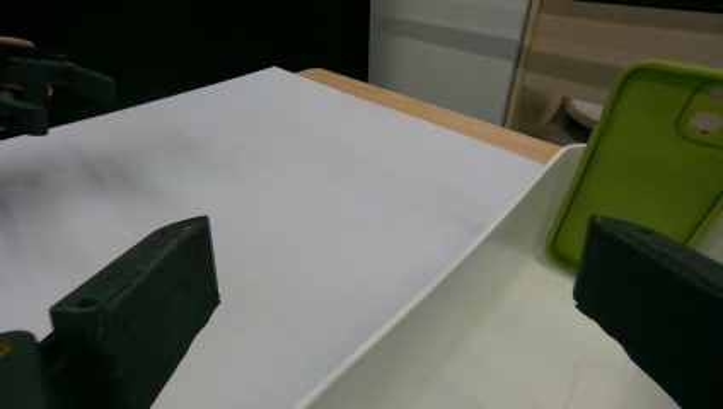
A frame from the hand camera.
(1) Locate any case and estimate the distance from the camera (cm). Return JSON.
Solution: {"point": [648, 161], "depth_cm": 22}
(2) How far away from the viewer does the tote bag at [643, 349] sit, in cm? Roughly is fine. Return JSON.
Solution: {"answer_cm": null}
